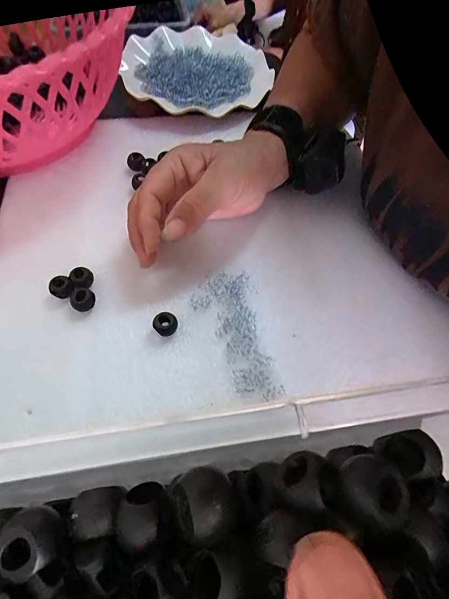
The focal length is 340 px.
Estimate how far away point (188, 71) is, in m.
0.394
